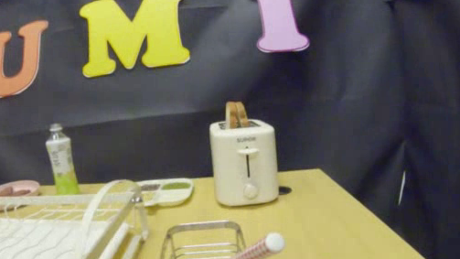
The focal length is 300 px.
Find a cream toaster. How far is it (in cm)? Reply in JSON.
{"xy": [240, 145], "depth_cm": 48.5}
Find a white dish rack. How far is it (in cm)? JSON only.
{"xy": [37, 254], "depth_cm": 37.6}
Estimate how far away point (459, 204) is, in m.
0.571
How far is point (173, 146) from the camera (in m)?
0.835
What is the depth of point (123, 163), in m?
0.845
